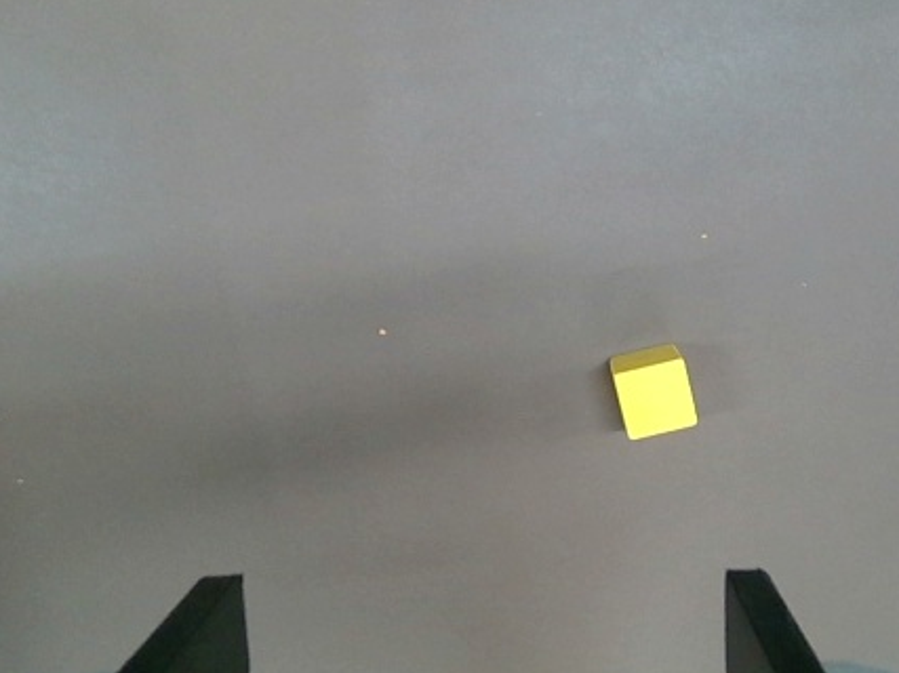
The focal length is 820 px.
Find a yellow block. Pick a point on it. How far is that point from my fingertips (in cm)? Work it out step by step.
Where the fingertips would meet: at (486, 587), depth ≈ 16.4 cm
Yellow block: at (653, 392), depth ≈ 55.7 cm
Ahead = object depth - fingertip depth = 55.7 - 16.4 = 39.3 cm
Right of the fingertips ≈ 8.8 cm
Down from the fingertips ≈ 0.9 cm
Straight-line distance = √(ahead² + right² + down²) = √(39.3² + 8.8² + 0.9²) = 40.3 cm
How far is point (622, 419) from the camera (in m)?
0.61
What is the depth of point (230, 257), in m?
0.60
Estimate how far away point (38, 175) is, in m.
0.59
